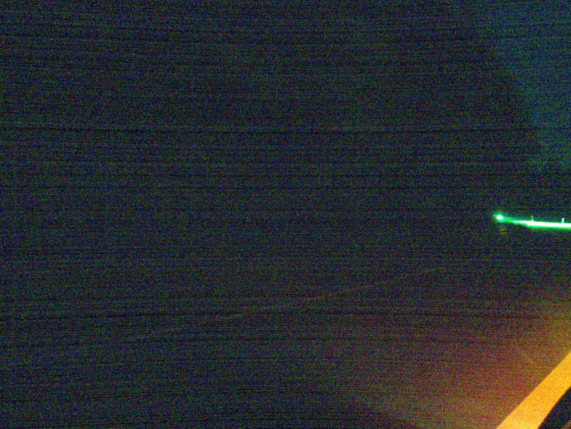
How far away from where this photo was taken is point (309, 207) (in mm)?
12504

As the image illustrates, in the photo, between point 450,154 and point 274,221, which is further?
point 450,154

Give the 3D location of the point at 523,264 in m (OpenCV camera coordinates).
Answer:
(7.11, 1.45, 10.37)

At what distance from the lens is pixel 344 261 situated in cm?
982

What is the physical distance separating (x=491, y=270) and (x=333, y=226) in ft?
16.7

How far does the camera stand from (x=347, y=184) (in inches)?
589

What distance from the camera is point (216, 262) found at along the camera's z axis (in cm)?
793

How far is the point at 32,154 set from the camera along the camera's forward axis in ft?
23.1

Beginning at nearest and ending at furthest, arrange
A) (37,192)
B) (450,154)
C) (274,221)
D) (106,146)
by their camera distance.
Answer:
(37,192), (106,146), (274,221), (450,154)

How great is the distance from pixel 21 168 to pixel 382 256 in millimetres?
9168

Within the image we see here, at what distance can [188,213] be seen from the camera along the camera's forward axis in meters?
9.11

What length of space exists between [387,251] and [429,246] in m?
3.88

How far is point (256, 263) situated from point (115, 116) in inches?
175

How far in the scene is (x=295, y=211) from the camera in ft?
40.4

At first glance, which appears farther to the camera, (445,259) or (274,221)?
(445,259)

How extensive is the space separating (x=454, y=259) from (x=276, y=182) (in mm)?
6516

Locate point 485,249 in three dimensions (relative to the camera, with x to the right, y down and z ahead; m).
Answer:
(8.40, 1.42, 14.60)

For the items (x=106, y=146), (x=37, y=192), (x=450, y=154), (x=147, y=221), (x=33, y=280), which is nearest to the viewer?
(x=33, y=280)

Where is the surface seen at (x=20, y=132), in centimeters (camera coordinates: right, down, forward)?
(-480, -144, 658)

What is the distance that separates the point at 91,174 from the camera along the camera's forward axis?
760cm

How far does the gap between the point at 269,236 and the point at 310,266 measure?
212cm

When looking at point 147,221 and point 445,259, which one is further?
point 445,259

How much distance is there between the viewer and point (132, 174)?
8407 millimetres
